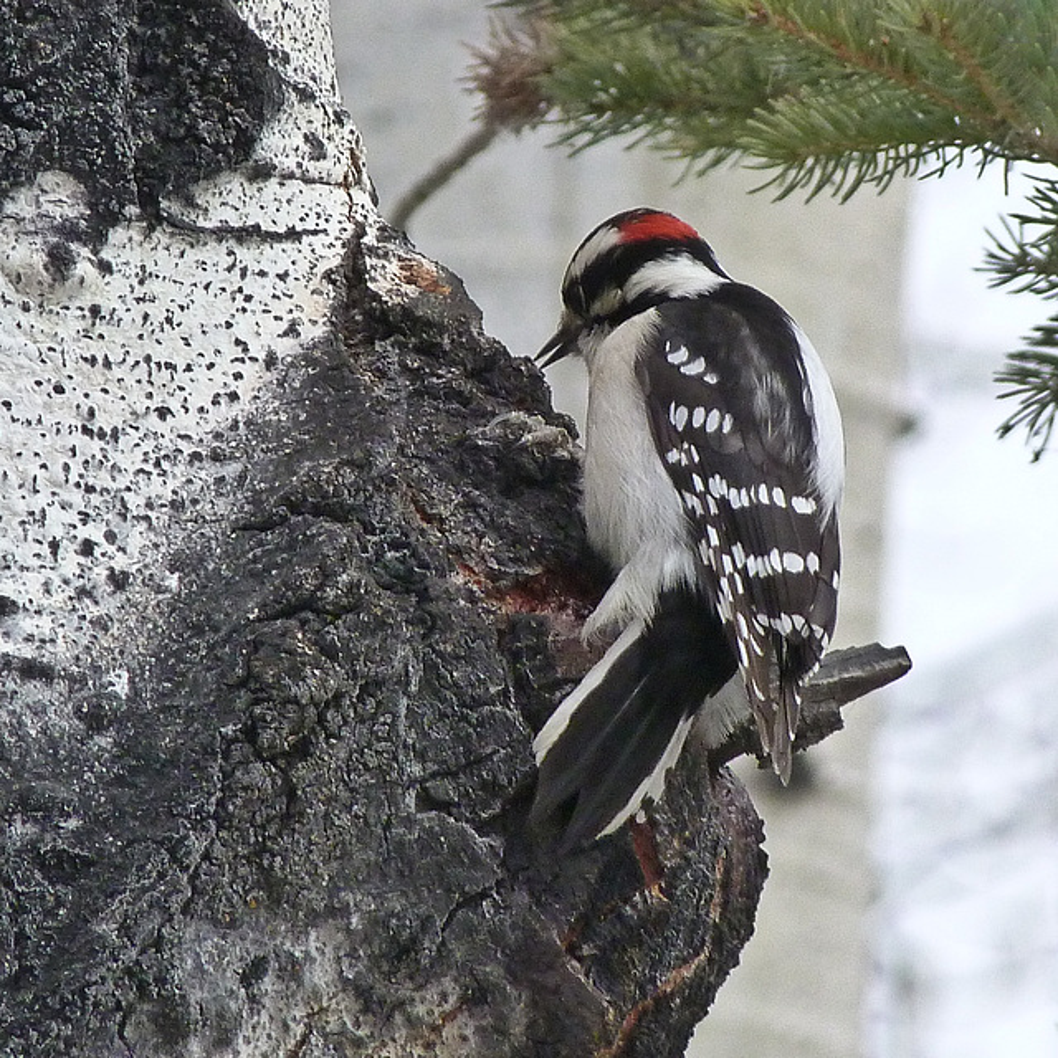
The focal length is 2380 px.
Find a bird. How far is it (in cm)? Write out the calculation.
Location: (690, 516)
Edges: (655, 799), (705, 243)
Apparent span = sqrt((705 - 655)**2 + (799 - 243)**2) = 558 px
Physical span ~ 11.0 cm
Distance from the camera = focal length * physical span / apparent span = 2380 * 11.0 / 558 = 46.9 cm
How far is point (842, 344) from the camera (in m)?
0.65
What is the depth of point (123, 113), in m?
0.40
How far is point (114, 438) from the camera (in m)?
0.39
